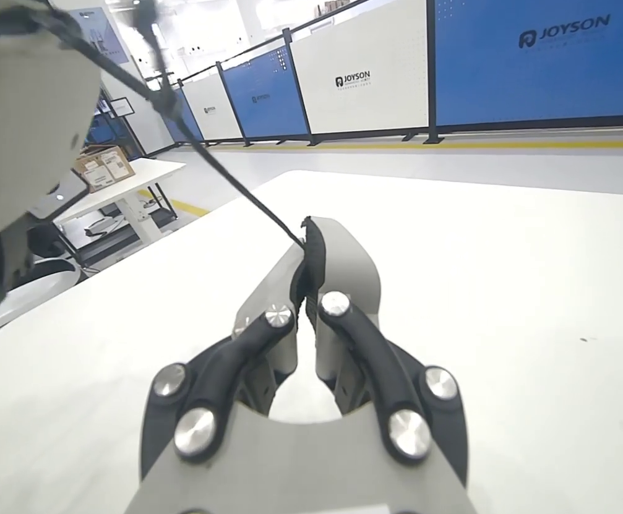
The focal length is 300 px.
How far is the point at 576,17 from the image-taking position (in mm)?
1393

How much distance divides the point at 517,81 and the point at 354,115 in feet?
4.086

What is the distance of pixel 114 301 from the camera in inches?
14.99

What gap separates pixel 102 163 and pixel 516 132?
2614mm

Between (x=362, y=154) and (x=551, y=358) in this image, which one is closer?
(x=551, y=358)

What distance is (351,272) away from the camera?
0.104m

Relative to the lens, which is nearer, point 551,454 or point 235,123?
point 551,454

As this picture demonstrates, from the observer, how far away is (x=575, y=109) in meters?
1.649

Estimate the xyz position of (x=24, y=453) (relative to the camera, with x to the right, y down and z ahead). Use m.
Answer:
(-0.233, 0.159, 0.233)

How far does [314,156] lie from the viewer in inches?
104.98

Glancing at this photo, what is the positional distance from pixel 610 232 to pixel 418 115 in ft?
7.770

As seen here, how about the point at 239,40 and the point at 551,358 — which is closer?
the point at 551,358

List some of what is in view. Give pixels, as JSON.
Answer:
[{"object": "black zip tie", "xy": [227, 176]}]

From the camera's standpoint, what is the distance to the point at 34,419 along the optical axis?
0.845ft

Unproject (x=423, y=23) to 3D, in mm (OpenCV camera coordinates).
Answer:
(780, -1618, 1818)

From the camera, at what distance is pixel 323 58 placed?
2403 mm

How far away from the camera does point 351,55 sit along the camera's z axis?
87.97 inches

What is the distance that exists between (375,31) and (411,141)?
870mm
